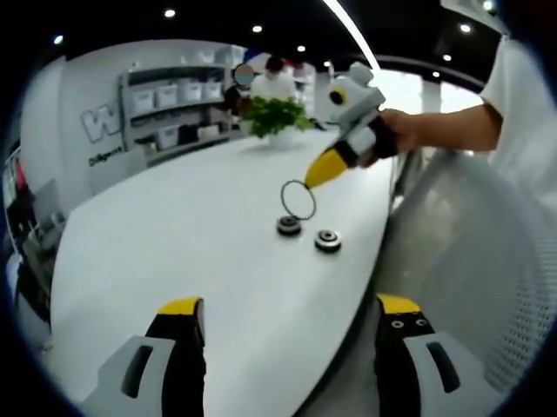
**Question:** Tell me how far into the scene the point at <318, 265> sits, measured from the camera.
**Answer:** approximately 0.257 m

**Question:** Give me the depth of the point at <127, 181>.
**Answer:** approximately 0.725 m

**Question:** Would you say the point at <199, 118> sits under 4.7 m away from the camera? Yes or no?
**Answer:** yes

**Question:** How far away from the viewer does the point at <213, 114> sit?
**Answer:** approximately 2.571 m

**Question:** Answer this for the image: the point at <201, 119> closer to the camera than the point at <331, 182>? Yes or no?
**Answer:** no

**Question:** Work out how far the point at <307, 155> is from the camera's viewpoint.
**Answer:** approximately 0.829 m

